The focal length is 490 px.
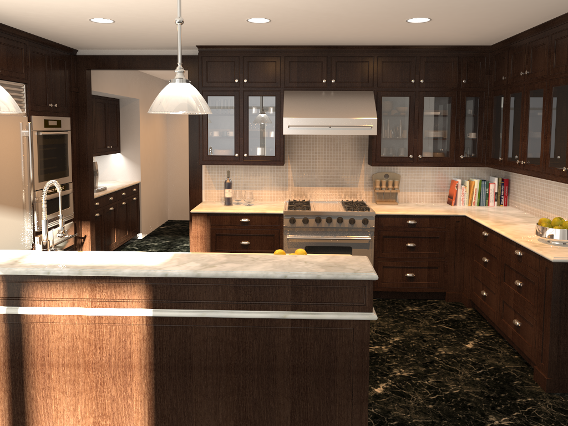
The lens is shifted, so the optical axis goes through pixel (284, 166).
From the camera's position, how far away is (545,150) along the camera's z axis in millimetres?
3919

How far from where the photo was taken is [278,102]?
5144 millimetres

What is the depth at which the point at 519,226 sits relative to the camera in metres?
4.21

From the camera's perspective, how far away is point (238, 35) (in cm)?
453

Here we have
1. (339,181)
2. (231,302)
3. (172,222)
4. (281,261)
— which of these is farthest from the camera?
(172,222)

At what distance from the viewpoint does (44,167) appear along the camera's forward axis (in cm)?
477

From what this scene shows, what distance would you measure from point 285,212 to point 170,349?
2.67m

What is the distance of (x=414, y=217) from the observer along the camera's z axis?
4.89 metres

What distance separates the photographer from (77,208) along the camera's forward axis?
217 inches

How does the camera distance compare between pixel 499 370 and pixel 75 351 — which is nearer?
pixel 75 351

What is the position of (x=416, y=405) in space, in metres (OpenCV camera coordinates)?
(0.83, 1.50, 3.08)

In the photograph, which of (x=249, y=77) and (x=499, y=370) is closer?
(x=499, y=370)

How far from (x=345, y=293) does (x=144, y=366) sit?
3.27 feet

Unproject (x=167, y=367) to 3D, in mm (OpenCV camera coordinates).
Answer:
(-540, 932, 2274)

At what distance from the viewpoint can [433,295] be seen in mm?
5001

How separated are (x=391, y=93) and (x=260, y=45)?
1448 mm

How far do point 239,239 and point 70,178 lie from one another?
2002 mm

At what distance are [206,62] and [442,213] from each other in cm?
286

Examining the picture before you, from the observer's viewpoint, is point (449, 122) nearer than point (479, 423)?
No

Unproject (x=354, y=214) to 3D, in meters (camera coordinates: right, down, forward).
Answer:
(0.69, 0.48, 4.83)

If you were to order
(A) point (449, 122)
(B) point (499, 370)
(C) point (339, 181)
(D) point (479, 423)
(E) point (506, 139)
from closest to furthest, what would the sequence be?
(D) point (479, 423) → (B) point (499, 370) → (E) point (506, 139) → (A) point (449, 122) → (C) point (339, 181)

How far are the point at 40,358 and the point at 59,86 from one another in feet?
11.5

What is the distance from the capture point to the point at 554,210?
4.34 meters
